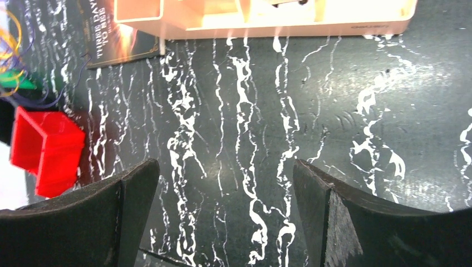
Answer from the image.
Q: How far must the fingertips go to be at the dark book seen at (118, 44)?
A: roughly 0.389 meters
